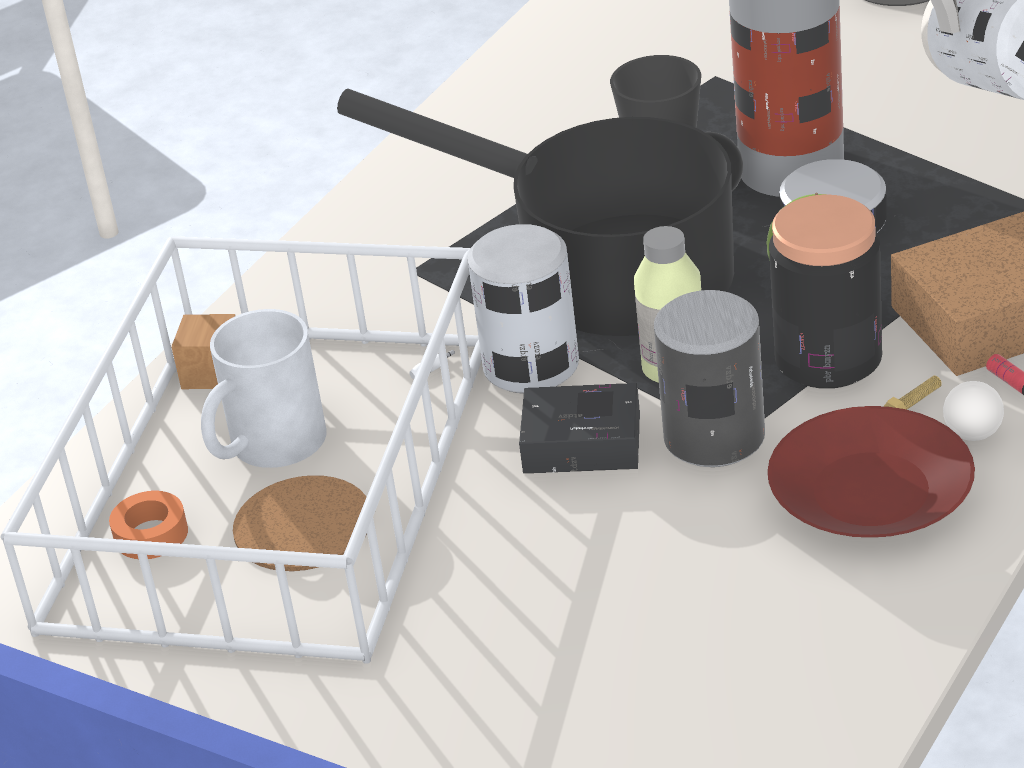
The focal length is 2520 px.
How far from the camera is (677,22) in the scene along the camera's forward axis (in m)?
2.334

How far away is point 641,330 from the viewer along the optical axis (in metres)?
1.888

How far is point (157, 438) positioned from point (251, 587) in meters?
0.199

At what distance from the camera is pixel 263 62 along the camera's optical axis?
407.2cm

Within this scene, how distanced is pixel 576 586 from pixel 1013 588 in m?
0.296

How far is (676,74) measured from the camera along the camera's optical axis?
2.128 m

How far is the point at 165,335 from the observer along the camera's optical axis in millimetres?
1960

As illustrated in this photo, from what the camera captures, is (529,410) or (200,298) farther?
(200,298)

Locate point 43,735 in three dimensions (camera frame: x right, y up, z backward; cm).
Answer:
(-26.2, -19.7, -141.1)

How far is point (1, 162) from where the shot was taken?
391.1cm

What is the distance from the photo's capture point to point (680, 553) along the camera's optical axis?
175.1 centimetres

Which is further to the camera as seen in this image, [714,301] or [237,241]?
[237,241]

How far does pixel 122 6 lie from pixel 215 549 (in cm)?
275.5

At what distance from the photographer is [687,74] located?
211.9 centimetres

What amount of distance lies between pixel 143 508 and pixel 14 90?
2.383 metres

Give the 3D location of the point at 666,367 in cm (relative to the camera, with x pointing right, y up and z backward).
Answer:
(10.9, 1.2, -177.9)

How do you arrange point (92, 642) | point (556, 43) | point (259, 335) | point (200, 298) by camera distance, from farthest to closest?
1. point (200, 298)
2. point (556, 43)
3. point (259, 335)
4. point (92, 642)
